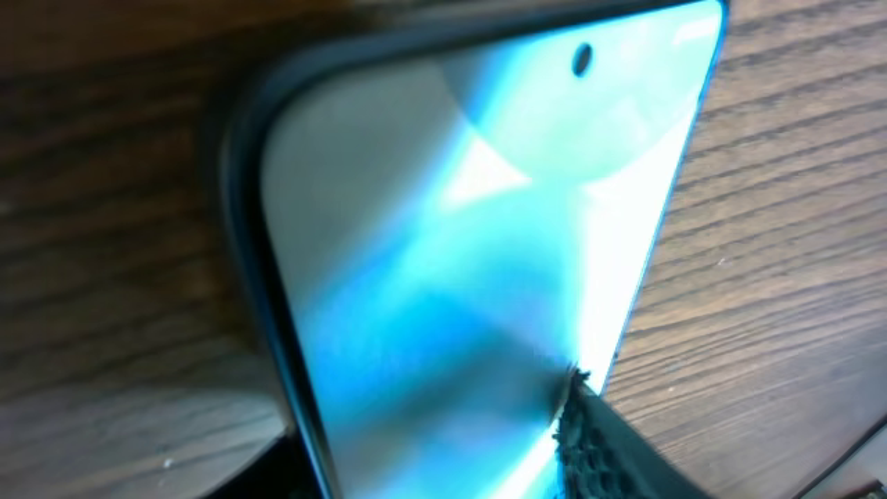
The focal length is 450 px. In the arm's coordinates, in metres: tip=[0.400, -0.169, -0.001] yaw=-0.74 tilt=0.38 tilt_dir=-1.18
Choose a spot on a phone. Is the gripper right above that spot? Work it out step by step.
Phone: at (448, 153)
Going straight down, the gripper lands at: (440, 409)
Gap right in the image ≈ -0.001 m
Gap up in the image ≈ 0.059 m
Image right, in the arm's axes = (cos(yaw), sin(yaw)) = (cos(-0.74), sin(-0.74)) = (0.738, -0.674)
Image up, in the arm's axes = (-sin(yaw), cos(yaw)) = (0.674, 0.738)
Move = gap right · image right + gap up · image up = -0.001 · (0.738, -0.674) + 0.059 · (0.674, 0.738) = (0.039, 0.044) m
Target = tip + move = (0.400, -0.169) + (0.039, 0.044) = (0.439, -0.125) m
Length of the move = √(0.039² + 0.044²) = 0.059 m
Lined up (within 0.02 m)? 0.059 ≥ 0.02, so no
